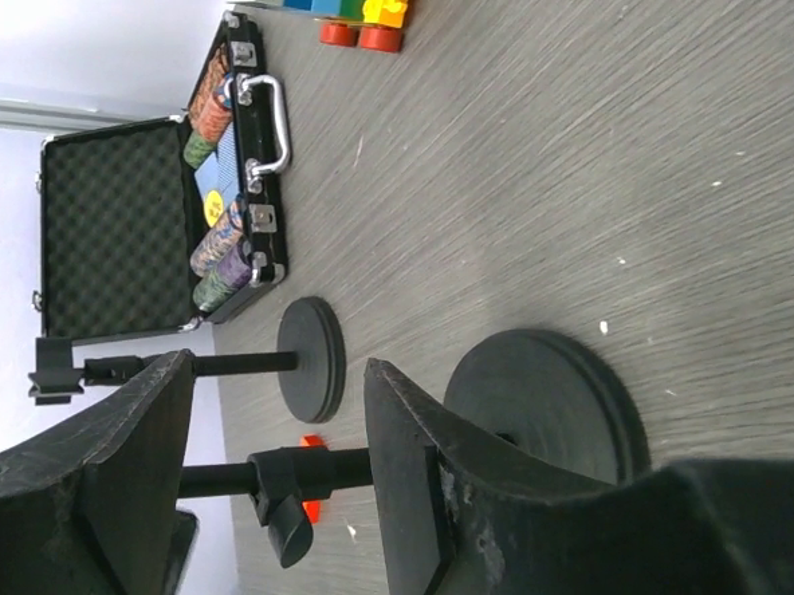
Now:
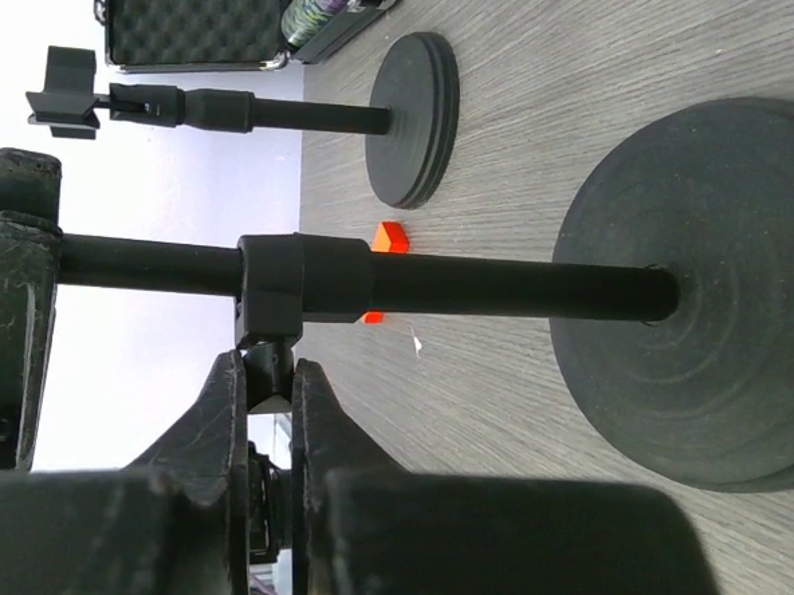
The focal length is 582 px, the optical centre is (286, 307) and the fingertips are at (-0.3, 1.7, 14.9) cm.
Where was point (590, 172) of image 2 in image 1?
[448, 377]
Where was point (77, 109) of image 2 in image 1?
[70, 381]
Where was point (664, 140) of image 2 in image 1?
[482, 355]
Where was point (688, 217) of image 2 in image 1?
[508, 402]
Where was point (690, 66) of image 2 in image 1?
[470, 308]
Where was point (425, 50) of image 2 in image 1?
[312, 308]
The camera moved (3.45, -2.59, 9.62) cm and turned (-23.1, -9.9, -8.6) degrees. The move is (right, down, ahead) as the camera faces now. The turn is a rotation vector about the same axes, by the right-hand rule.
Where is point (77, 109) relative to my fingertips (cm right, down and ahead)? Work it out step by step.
In image 1: (70, 381)
Lens distortion: small
With the camera's turn undone = (70, 381) rotated by (23.1, 9.9, 8.6) degrees = (182, 118)
Disparity in x = 182 - 77 = 105 px
Pixels from centre = 182 - 286 = -104 px
Depth = (focal length * move right - pixels from centre * move ahead) / disparity = (582 * 3.45 - (-104) * 9.62) / 105 = (2007.9 - (-1000.48)) / 105 = 3008.38 / 105 = 28.7 cm
Right of the camera: about -10.4 cm
Down from the camera: about -9.9 cm
Offset = (right, down, depth) - fingertips = (-10.4, -9.9, 28.7) - (-0.3, 1.7, 14.9) = (-10.1, -11.6, 13.8) cm
Would the fingertips close on that exact spot? no
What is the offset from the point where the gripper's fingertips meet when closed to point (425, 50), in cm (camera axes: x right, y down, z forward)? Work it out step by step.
In image 1: (312, 308)
Lens distortion: small, but there's too little parallax to triangulate reliably
Depth: about 33.1 cm
Right of the camera: about 8.0 cm
Down from the camera: about -14.8 cm
Offset = (right, down, depth) - fingertips = (8.0, -14.8, 33.1) - (-0.3, 1.7, 14.9) = (8.3, -16.5, 18.2) cm
Would the fingertips close on that exact spot? no
